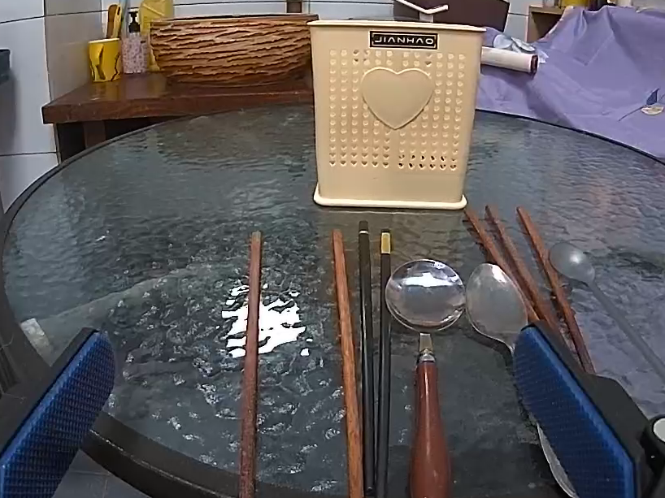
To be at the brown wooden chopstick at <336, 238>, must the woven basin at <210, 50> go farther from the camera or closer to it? closer
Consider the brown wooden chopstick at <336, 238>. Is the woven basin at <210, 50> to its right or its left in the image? left
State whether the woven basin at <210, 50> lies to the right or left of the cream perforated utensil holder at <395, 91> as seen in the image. left
